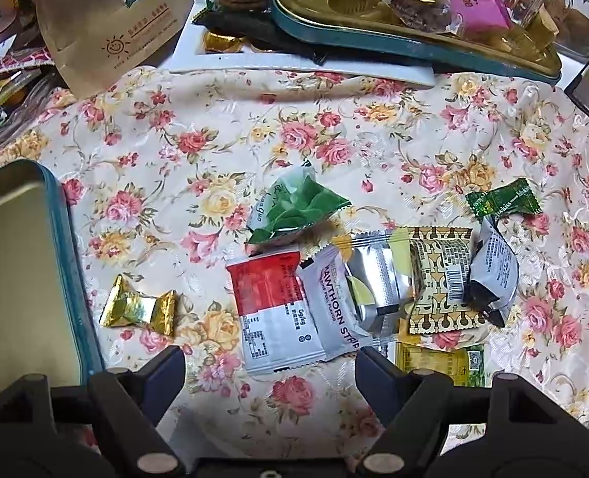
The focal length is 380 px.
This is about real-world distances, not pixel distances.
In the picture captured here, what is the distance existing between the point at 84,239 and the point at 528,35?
457 mm

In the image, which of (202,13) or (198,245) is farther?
(202,13)

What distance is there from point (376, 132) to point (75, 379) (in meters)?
0.286

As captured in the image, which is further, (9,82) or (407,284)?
(9,82)

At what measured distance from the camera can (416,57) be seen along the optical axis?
0.310 meters

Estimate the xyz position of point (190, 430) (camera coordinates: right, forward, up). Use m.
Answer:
(-0.063, 0.211, -0.118)

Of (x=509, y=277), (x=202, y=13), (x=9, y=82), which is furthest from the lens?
(x=202, y=13)

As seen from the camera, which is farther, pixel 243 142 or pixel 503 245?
pixel 243 142

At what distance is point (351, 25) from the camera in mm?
272

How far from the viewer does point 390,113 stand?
304 mm

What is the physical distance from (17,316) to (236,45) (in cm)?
29.1

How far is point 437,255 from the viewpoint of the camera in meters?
0.239

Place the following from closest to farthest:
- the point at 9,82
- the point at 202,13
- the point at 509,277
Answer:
the point at 509,277 → the point at 9,82 → the point at 202,13

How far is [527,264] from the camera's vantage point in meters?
0.256

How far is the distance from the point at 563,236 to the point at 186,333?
0.302 m

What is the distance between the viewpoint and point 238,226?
0.868ft

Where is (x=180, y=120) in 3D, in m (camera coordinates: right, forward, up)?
(-0.091, 0.294, 0.098)

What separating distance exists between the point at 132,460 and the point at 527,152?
1.158ft

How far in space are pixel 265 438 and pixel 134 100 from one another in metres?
0.264

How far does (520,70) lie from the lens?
29.5cm

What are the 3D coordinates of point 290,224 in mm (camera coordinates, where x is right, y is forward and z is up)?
(-2, 234, 9)

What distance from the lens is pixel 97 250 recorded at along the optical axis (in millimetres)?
255

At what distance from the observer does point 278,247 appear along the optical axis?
25.5 cm
